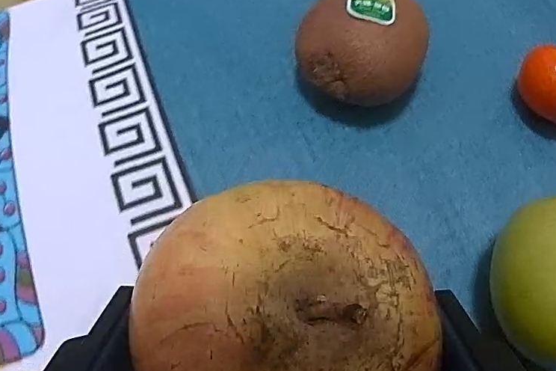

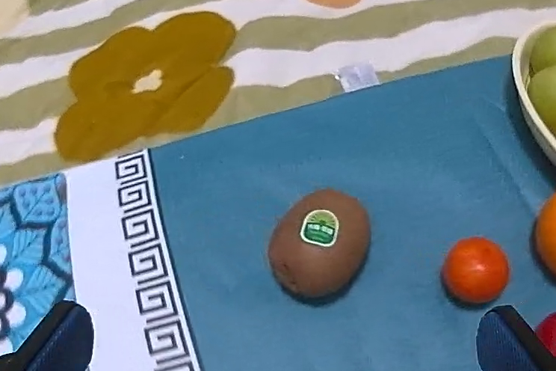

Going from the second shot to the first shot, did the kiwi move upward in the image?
Yes.
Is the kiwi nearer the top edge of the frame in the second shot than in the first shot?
No.
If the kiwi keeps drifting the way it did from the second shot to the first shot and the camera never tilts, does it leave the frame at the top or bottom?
Top.
